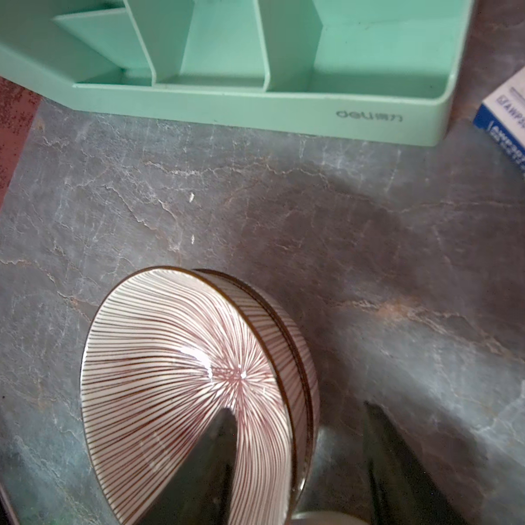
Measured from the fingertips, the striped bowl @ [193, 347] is 8.7 centimetres away.
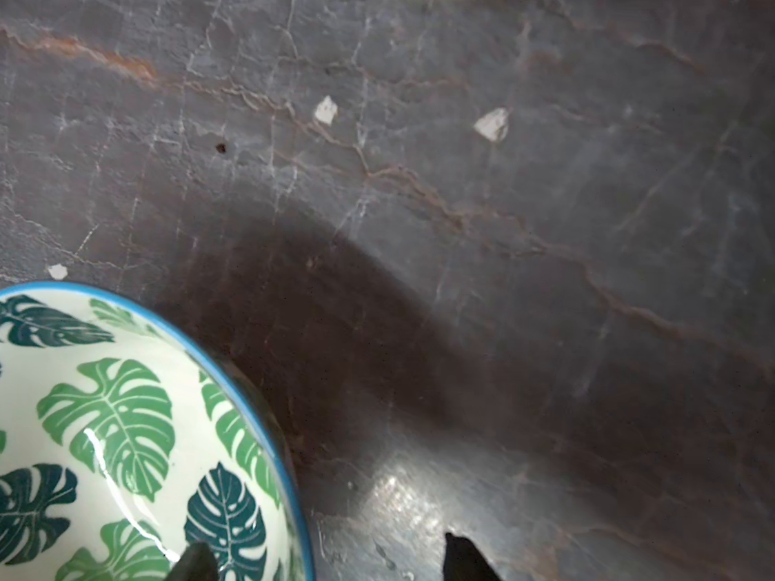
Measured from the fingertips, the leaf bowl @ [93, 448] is 10.0 centimetres away.
